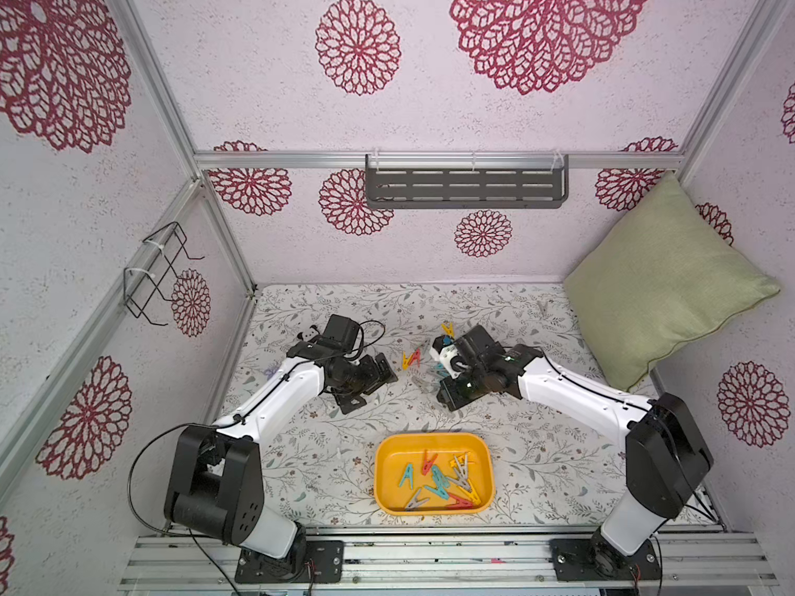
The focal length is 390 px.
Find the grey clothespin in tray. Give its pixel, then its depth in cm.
(412, 504), 81.6 cm
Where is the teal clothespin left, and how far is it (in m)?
(409, 472), 0.854 m
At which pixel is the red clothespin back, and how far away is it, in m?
(429, 462), 0.873 m
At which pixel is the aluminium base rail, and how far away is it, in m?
(738, 560), 0.775 m
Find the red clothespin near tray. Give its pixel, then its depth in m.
(459, 503), 0.818 m
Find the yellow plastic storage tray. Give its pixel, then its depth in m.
(415, 474), 0.861 m
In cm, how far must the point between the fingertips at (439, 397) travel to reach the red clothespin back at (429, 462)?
15.0
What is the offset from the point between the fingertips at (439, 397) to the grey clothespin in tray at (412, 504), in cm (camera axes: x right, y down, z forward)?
-5.9, 21.5, -4.7
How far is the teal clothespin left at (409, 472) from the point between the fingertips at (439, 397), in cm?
17.7
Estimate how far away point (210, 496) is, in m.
0.449
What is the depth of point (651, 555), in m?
0.761
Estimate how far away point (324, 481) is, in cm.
86.0
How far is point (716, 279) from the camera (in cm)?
78.4
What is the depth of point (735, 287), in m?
0.749
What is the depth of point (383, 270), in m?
1.255
